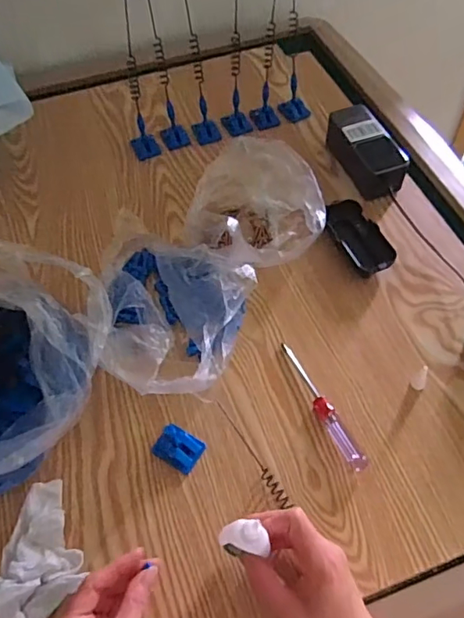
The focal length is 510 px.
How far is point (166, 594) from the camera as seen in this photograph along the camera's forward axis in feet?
1.404

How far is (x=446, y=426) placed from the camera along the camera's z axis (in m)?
0.500

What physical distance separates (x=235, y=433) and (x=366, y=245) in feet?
0.906

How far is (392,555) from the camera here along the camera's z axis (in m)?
0.438

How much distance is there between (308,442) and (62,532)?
24.0cm

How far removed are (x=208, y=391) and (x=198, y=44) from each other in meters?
0.455

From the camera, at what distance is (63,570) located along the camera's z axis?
0.432 metres

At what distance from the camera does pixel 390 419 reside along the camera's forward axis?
50.6cm

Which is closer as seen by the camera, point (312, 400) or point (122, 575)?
point (122, 575)

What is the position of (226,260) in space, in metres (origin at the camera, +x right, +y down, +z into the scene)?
(-0.006, -0.055, 0.583)

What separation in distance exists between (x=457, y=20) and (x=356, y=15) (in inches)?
9.58

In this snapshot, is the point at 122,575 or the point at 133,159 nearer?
the point at 122,575

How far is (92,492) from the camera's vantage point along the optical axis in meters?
0.480

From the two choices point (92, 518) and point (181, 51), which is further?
point (181, 51)

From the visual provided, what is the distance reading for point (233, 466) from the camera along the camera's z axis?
48.6 cm

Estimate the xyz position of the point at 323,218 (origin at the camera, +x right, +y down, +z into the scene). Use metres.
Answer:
(0.107, -0.106, 0.601)

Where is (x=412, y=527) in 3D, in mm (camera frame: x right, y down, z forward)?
(162, 197, 449)

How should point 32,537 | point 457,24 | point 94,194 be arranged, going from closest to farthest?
point 32,537, point 94,194, point 457,24

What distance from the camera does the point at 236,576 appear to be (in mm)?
430

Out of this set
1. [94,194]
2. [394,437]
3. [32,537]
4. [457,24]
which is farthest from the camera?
[457,24]

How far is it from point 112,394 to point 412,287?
1.190ft

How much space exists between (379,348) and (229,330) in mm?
165

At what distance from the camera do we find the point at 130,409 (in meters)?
0.525
